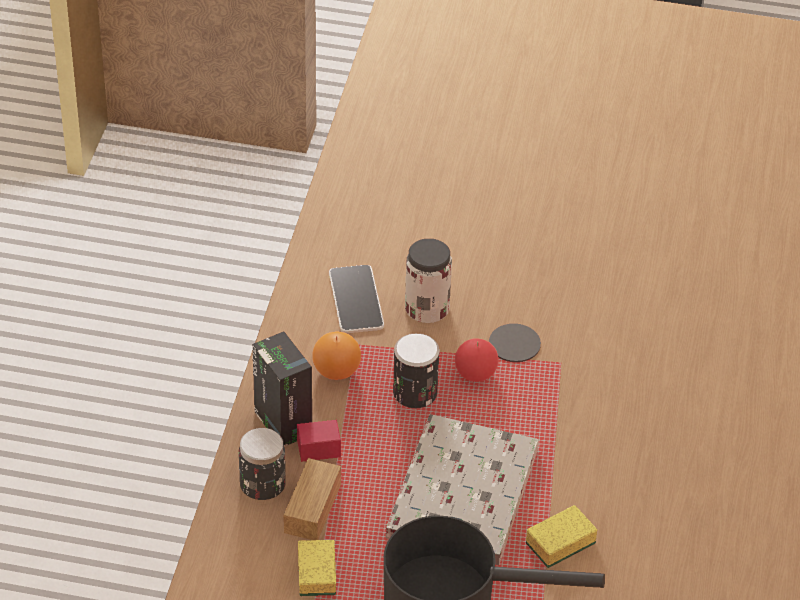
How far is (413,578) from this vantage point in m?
3.657

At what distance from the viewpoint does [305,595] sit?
363.1 centimetres

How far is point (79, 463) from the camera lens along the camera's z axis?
5.000 m

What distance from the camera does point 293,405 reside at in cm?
379.0

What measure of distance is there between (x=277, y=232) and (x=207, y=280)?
224 millimetres

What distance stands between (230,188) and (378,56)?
3.729 feet

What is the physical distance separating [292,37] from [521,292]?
5.068ft

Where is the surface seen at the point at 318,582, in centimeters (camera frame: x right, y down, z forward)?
(-12.5, 43.3, 361.4)

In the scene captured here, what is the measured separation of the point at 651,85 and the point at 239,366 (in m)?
1.220

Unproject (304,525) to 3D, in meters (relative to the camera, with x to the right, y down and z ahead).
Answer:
(-0.149, 0.353, 3.691)

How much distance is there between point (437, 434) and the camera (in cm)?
383.7

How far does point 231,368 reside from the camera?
5.203 m

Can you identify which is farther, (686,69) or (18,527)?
(18,527)

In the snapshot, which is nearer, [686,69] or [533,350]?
[533,350]

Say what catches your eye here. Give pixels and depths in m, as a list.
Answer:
- sponge [561, 536]: 3.683 m
- phone [356, 299]: 4.079 m

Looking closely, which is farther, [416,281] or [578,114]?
[578,114]

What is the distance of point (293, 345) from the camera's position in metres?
3.783

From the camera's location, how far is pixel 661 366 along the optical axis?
3993 millimetres
